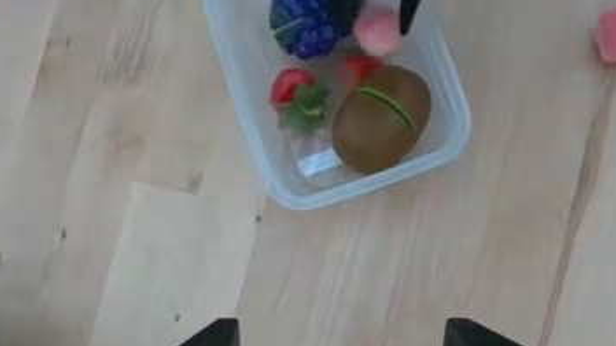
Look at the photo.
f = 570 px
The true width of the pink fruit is 1.1 in.
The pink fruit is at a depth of 13.5 in.
